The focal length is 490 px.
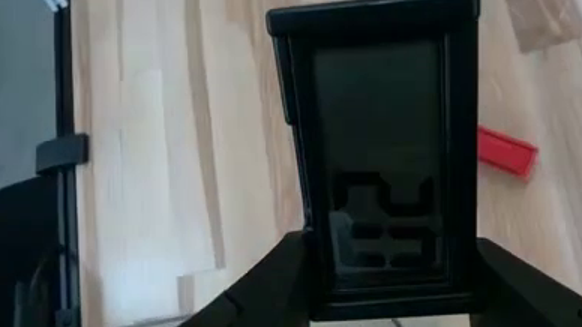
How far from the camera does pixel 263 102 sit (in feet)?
1.18

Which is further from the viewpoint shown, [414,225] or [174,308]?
[174,308]

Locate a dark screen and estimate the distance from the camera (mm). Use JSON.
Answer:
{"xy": [381, 149], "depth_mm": 94}

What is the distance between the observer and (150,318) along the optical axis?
37.3 cm

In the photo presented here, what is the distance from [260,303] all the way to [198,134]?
12.63 inches

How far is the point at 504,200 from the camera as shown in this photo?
0.27 metres

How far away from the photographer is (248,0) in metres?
0.38

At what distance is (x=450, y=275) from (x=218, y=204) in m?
0.28

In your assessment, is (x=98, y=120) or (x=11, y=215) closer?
(x=98, y=120)

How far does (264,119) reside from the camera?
357 mm

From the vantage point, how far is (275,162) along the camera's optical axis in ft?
1.14

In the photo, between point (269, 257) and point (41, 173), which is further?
point (41, 173)

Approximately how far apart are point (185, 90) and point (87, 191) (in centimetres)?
12.3

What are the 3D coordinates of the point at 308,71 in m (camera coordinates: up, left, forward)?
(0.017, -0.004, 0.092)

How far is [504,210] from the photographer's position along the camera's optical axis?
26.8 cm

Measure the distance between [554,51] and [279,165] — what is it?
0.19 metres

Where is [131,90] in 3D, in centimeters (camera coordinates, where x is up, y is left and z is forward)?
(6.1, 13.3, 42.6)

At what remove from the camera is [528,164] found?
9.26 inches
